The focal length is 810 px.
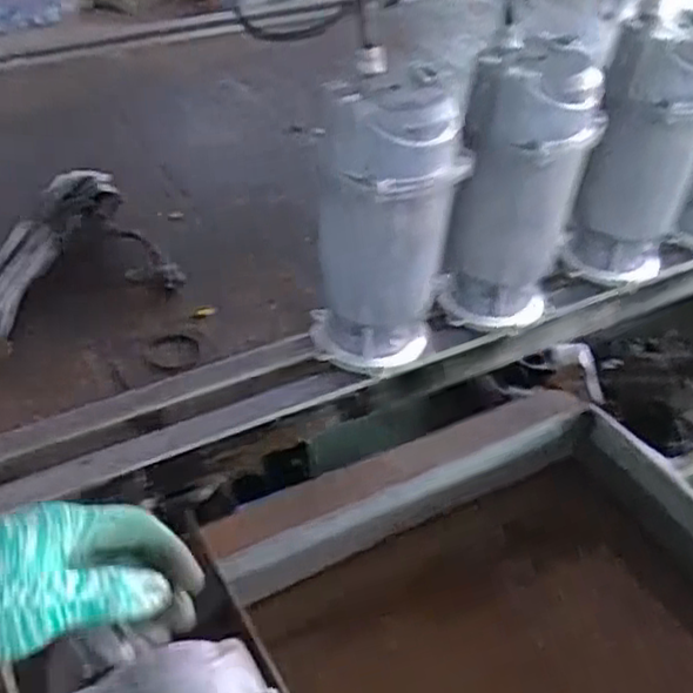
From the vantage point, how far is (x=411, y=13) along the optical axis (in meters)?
1.771

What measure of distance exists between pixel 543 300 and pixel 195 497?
463mm

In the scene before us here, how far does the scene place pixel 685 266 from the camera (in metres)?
1.073

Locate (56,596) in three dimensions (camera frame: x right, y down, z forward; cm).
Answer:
(-13.7, 11.8, 37.4)

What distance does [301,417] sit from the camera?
2.773 ft

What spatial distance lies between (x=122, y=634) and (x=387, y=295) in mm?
467

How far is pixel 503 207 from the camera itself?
839 mm

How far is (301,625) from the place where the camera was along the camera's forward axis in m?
0.785

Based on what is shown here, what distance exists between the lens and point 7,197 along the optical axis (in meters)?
1.139

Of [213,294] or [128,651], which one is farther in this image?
[213,294]

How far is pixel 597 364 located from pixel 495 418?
4.340ft

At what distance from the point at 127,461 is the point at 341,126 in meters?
0.376

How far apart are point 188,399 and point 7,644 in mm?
482

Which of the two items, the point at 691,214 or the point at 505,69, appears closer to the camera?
the point at 505,69

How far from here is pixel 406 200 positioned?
749 millimetres

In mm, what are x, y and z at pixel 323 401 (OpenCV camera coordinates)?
(-24, 58, 851)

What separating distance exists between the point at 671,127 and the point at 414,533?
1.676 ft

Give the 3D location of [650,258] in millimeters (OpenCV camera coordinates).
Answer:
(376, -108, 1020)

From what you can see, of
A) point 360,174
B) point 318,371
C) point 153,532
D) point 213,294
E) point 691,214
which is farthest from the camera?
point 691,214

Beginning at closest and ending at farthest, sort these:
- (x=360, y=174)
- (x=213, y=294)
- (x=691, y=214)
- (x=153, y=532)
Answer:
1. (x=153, y=532)
2. (x=360, y=174)
3. (x=213, y=294)
4. (x=691, y=214)

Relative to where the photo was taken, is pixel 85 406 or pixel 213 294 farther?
pixel 213 294

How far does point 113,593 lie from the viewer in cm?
39.2

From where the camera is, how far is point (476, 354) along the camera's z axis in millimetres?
949
